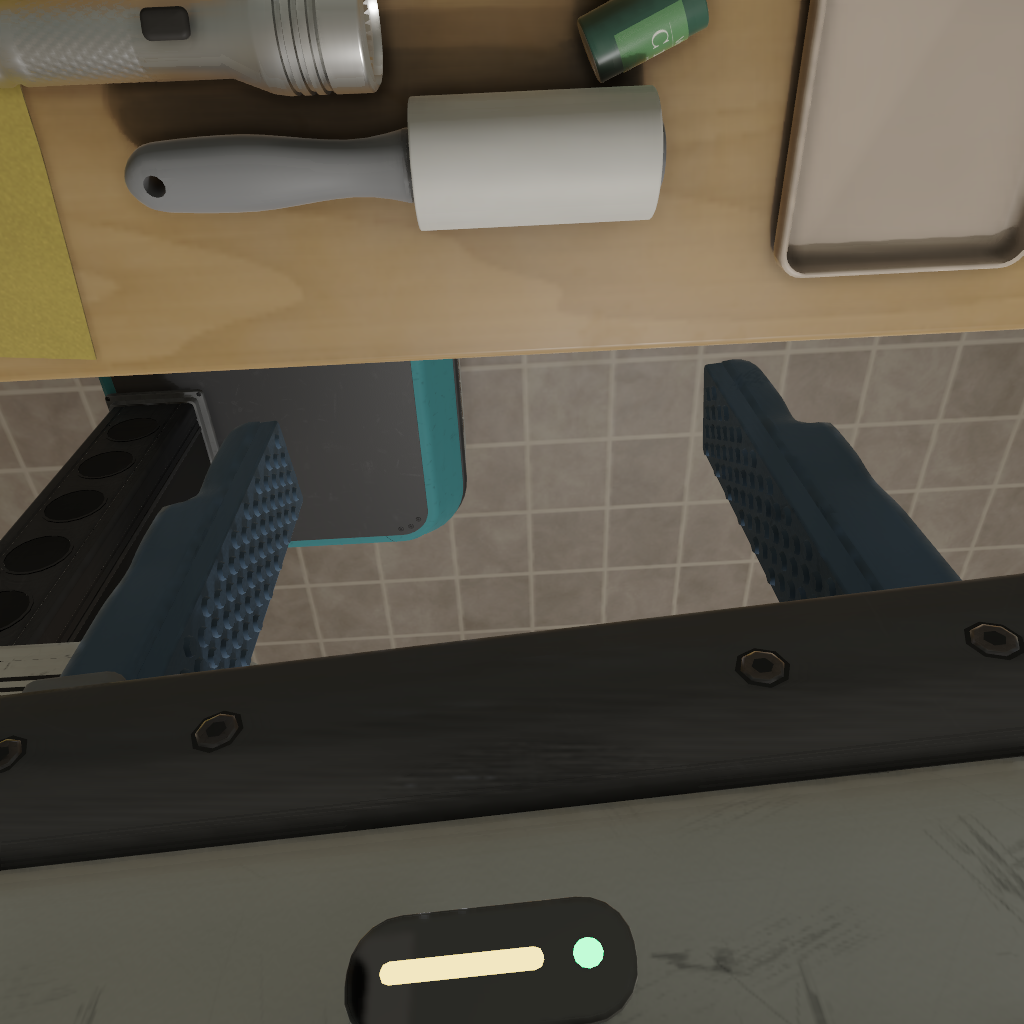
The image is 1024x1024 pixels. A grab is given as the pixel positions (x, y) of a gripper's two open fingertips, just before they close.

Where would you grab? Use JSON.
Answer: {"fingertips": [[531, 56], [532, 242]]}

